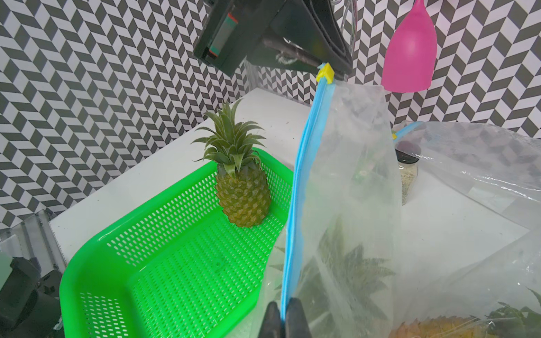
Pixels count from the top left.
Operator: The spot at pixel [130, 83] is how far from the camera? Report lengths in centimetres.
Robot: 60.5 cm
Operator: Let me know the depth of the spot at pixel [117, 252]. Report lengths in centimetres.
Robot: 38.6 cm
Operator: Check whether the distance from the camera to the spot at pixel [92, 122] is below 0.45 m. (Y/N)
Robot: N
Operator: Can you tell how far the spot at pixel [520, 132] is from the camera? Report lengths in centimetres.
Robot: 43.8 cm
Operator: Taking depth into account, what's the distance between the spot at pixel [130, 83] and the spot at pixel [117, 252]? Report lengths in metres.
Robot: 0.418 m
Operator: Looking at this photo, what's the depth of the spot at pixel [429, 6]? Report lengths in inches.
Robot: 17.3 in
